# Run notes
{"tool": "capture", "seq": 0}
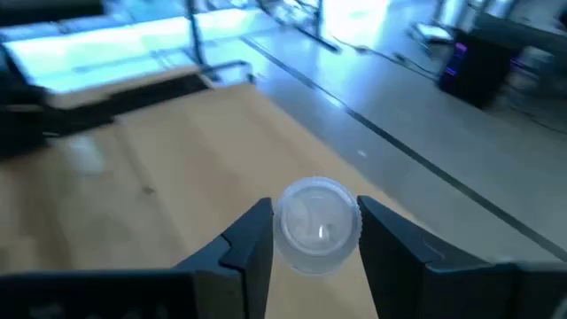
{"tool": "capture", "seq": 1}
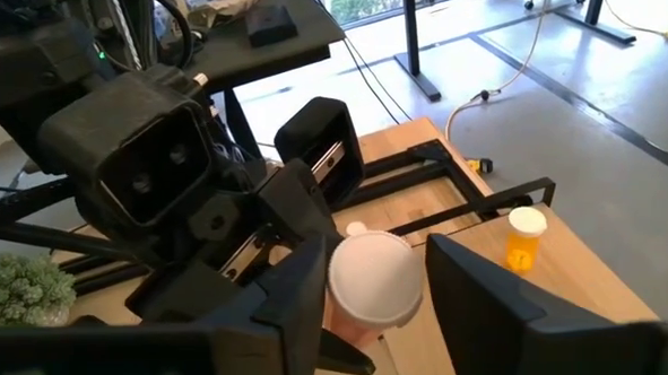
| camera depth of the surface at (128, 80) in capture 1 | 15 centimetres |
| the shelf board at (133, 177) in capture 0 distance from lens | 49 centimetres |
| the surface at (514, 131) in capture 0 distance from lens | 215 centimetres |
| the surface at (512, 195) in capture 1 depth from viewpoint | 36 centimetres |
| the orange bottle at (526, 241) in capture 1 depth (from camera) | 28 centimetres |
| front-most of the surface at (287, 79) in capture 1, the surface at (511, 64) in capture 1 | The surface at (511, 64) in capture 1 |
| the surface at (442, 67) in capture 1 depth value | 257 centimetres |
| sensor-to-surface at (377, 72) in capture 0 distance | 268 centimetres |
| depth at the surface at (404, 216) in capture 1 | 57 centimetres |
